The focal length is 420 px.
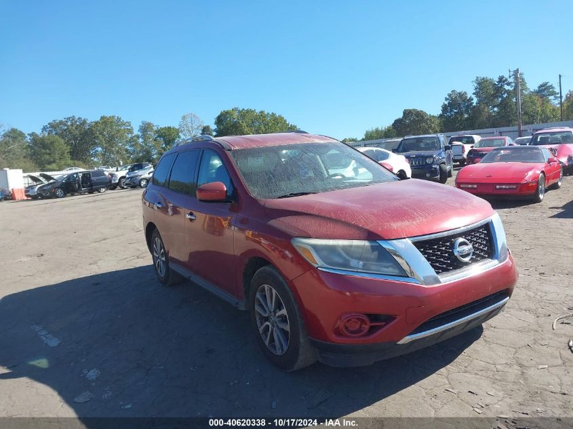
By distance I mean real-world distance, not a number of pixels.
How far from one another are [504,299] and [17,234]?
43.2 ft

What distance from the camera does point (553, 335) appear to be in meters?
3.51

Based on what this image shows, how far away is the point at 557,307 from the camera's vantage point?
402cm

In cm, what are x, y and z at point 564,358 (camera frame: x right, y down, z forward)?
(208, 107, 315)

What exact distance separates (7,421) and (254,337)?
1944 mm

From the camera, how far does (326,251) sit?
280 cm

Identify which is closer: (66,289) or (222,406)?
(222,406)

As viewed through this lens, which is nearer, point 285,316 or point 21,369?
point 285,316

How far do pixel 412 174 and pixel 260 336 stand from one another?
12446 millimetres

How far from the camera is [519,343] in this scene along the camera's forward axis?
135 inches

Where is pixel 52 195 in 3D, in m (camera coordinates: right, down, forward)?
(-16.35, -1.33, 29.45)

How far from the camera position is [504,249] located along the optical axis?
323 cm

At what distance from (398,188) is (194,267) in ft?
7.63

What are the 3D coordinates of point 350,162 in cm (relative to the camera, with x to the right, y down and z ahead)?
(67, -55, 442)

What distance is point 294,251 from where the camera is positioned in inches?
114

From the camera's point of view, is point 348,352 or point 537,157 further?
point 537,157

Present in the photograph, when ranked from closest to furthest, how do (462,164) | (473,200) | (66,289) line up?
(473,200) < (66,289) < (462,164)

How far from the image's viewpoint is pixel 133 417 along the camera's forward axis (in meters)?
2.91

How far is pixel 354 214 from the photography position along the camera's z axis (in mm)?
3004

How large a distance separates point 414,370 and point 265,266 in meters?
1.36

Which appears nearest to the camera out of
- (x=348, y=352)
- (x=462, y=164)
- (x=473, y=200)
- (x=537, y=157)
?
(x=348, y=352)

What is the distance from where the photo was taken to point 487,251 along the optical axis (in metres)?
3.12

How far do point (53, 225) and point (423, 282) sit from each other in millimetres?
13702
